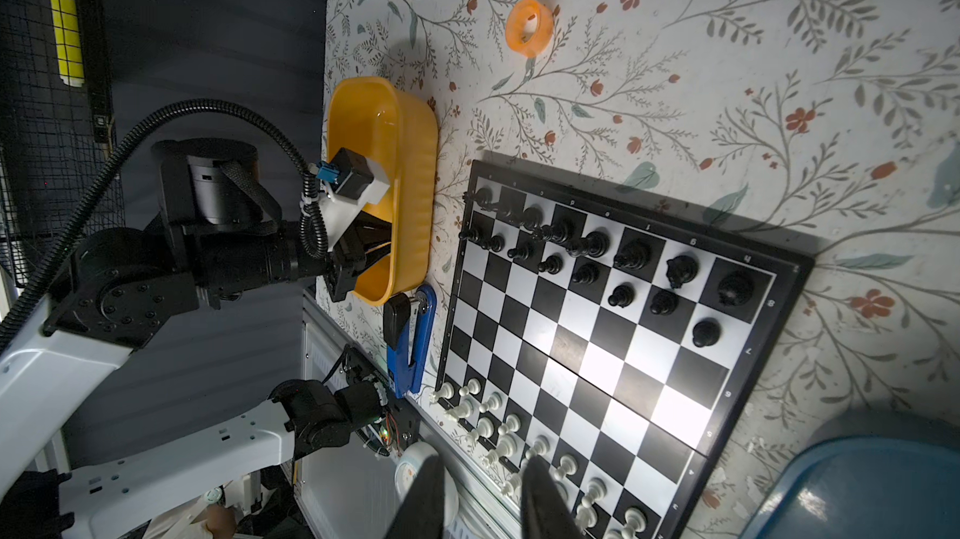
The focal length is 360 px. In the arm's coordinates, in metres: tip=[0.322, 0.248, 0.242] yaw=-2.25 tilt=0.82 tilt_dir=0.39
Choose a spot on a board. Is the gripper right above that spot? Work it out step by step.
Board: at (617, 357)
Spot straight below the gripper: (693, 321)
Gap right in the picture ≈ -0.053 m
Gap up in the picture ≈ -0.036 m
Picture right, in the arm's axes = (cos(yaw), sin(yaw)) = (cos(-2.25), sin(-2.25)) = (-0.628, -0.778)
Picture up, in the arm's axes = (-sin(yaw), cos(yaw)) = (0.778, -0.628)
Move = gap right × picture right + gap up × picture up = -0.053 × (-0.628, -0.778) + (-0.036) × (0.778, -0.628) = (0.005, 0.064) m
Goal = tip + move = (0.322, 0.248) + (0.005, 0.064) = (0.327, 0.312) m
Length of the move = √(0.005² + 0.064²) = 0.064 m
Lined up (within 0.02 m)? 0.064 ≥ 0.02, so no
